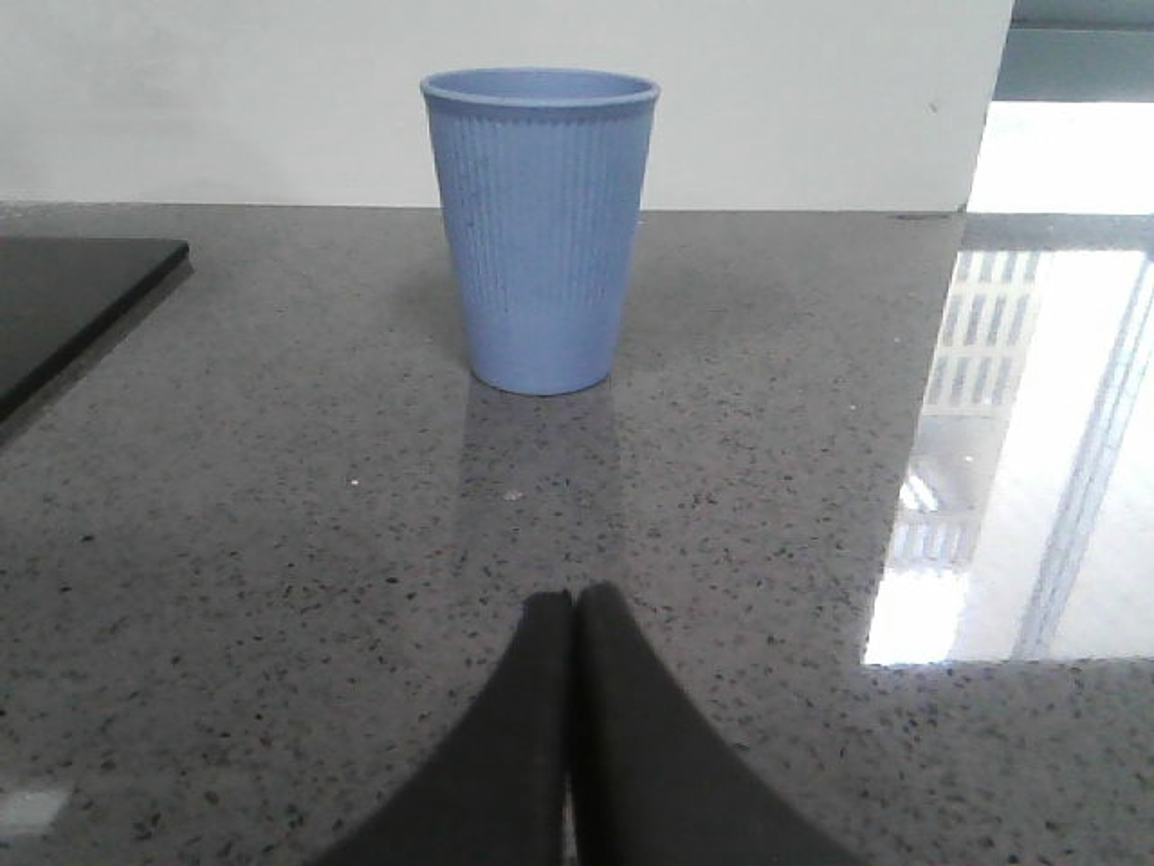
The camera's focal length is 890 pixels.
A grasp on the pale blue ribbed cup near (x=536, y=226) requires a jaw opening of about 66 millimeters.
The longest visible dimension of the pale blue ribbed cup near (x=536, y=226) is 124 millimeters.
